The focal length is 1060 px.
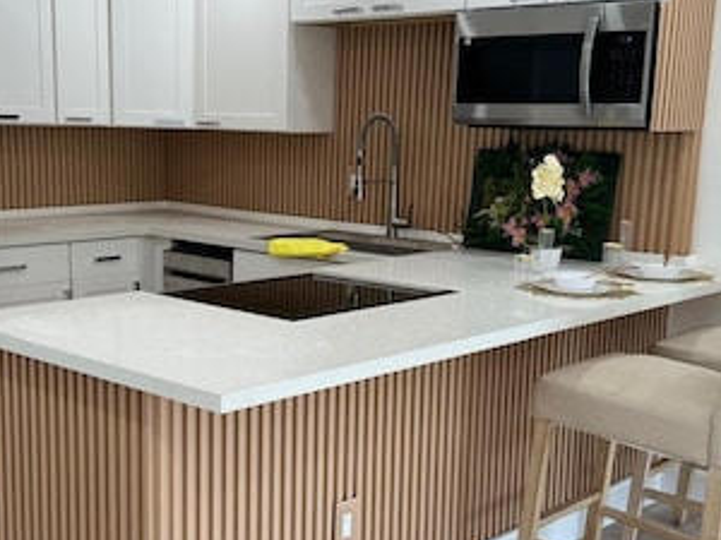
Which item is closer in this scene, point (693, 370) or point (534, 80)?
point (693, 370)

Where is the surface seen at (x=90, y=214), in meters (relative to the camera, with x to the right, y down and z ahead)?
(-1.39, -0.28, 5.39)

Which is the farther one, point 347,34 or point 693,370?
point 347,34

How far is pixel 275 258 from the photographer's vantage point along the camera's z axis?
4350mm

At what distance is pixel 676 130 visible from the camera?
3.84 meters

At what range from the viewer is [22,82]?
183 inches

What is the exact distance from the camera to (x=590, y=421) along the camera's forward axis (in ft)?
9.60

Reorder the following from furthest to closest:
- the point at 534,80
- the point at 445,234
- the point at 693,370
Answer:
the point at 445,234 → the point at 534,80 → the point at 693,370

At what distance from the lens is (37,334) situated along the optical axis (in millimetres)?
2382

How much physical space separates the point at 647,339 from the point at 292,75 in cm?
189

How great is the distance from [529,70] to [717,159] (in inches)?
29.4

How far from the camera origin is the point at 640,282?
3515 millimetres

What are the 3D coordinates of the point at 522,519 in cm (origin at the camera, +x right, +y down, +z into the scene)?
(46, 72, 305)

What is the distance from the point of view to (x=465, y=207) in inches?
177

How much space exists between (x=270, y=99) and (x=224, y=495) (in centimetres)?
269

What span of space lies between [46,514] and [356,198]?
264 centimetres

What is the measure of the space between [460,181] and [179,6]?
1.59 meters

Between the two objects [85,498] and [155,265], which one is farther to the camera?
[155,265]

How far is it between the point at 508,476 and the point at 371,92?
6.70 feet

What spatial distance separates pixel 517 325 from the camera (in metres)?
2.73

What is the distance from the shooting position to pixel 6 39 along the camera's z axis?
4.58 m

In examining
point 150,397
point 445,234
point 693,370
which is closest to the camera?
point 150,397

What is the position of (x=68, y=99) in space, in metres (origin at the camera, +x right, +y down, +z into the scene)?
(-1.35, -0.78, 4.84)
